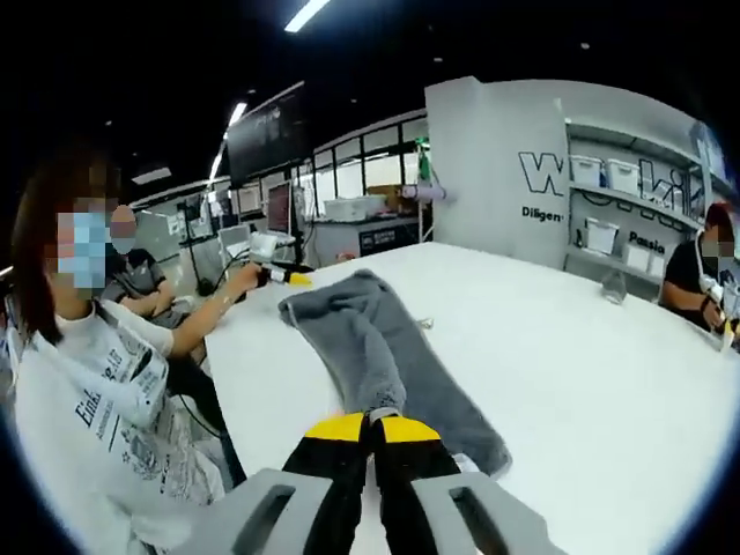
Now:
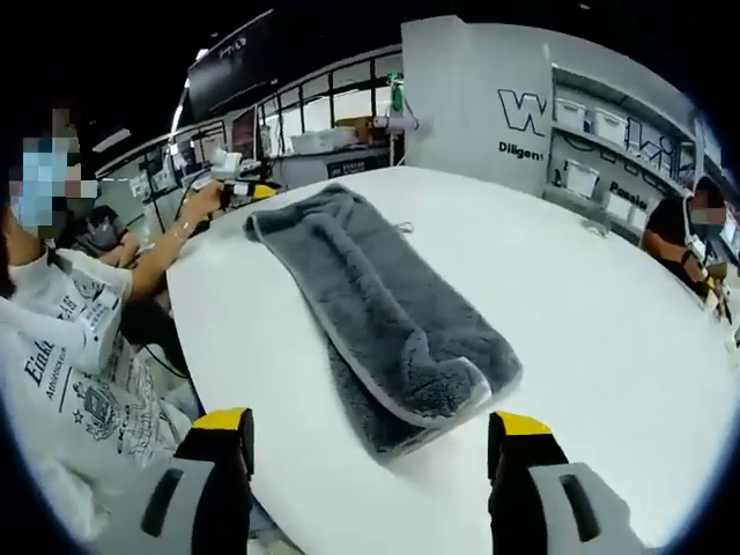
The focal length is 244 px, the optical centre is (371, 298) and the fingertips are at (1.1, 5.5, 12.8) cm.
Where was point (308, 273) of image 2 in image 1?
[339, 366]
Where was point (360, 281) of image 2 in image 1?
[384, 380]
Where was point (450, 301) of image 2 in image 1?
[458, 403]
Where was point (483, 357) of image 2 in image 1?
[480, 453]
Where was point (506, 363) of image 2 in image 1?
[497, 457]
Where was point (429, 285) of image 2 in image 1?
[442, 387]
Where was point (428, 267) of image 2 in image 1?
[443, 369]
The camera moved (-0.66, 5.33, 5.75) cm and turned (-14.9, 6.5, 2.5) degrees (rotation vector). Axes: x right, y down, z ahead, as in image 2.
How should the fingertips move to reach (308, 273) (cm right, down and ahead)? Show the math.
Same point in image 1: (339, 366)
Lens distortion: too large to triangulate
Estimated depth ≈ 33.8 cm
Right of the camera ≈ -9.0 cm
Down from the camera ≈ -3.5 cm
From the fingertips = (right, down, depth) - fingertips = (-9.0, -3.5, 33.8) - (1.1, 5.5, 12.8) = (-10.1, -9.0, 21.0) cm
Would the fingertips close on that exact spot? no
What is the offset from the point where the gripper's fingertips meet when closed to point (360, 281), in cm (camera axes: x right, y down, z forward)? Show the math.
Same point in image 1: (384, 380)
Lens distortion: too large to triangulate
Estimated depth ≈ 29.2 cm
Right of the camera = (x - centre x) × depth / focal length = (360 - 371) × 29.2 / 244 = -1.3 cm
Down from the camera = (y - centre y) × depth / focal length = (281 - 298) × 29.2 / 244 = -2.0 cm
From the fingertips = (right, down, depth) - fingertips = (-1.3, -2.0, 29.2) - (1.1, 5.5, 12.8) = (-2.4, -7.5, 16.4) cm
Would the fingertips close on that exact spot? no
